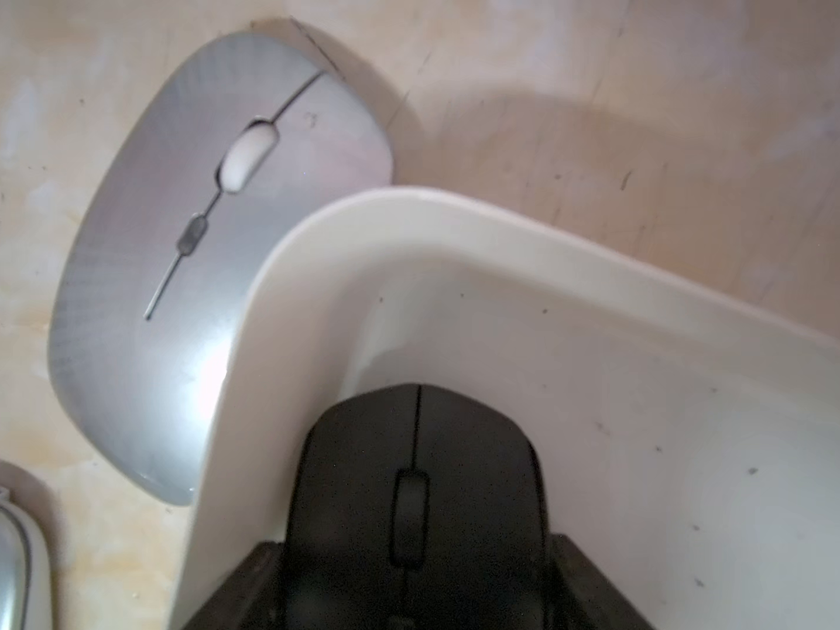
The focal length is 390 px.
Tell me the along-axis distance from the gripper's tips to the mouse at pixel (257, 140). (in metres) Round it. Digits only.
0.03
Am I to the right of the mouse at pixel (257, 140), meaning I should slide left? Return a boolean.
True
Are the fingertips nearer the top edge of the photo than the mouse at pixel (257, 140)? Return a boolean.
False
